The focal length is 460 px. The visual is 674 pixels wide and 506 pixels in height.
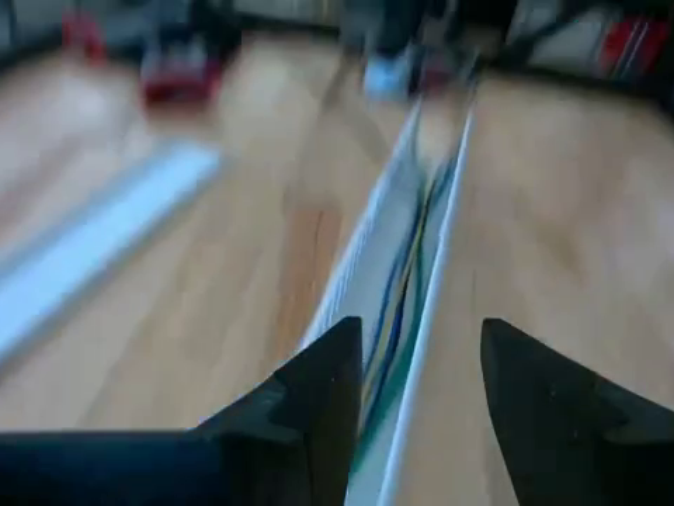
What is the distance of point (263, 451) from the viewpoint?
0.138 feet

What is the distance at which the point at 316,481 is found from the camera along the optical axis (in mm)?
62

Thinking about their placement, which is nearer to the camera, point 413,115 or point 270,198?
point 270,198

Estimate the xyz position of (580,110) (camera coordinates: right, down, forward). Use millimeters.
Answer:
(346, -203, 614)

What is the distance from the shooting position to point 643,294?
33.0cm

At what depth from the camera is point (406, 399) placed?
250 millimetres

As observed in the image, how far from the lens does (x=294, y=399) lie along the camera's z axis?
0.066 metres

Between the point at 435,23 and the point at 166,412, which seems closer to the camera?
the point at 166,412

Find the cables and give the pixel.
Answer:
[414,267]

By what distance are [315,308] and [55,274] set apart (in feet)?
0.532

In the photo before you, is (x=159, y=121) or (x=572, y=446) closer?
(x=572, y=446)

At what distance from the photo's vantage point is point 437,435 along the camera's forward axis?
236 mm

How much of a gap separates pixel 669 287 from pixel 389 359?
24.8 cm

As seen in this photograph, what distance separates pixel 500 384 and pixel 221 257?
262mm

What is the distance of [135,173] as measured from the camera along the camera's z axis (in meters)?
0.387

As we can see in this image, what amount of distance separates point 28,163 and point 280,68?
32.1cm

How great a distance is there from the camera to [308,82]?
0.575 meters

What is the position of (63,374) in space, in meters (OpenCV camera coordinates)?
(-0.142, 0.064, 0.250)
